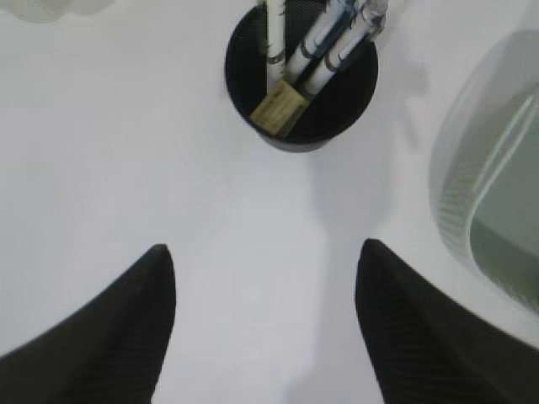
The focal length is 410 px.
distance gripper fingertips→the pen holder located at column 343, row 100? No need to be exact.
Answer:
0.17 m
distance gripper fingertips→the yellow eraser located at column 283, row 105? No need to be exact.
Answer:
0.15 m
